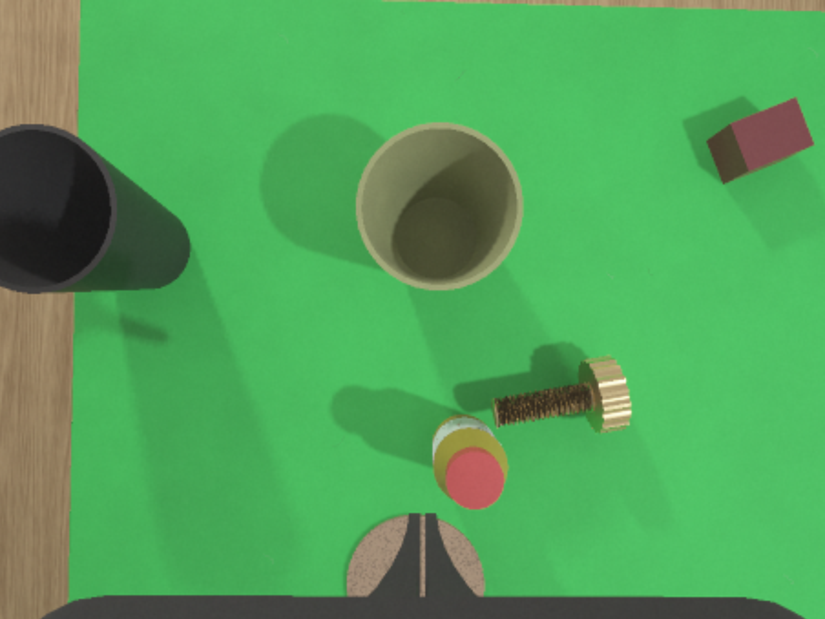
- the block horizontal offset from tool tip: 210 millimetres to the right.
- the cup at (61, 218) distance along gripper axis: 153 millimetres.
- estimated depth of the cup at (438, 207): 353 millimetres.
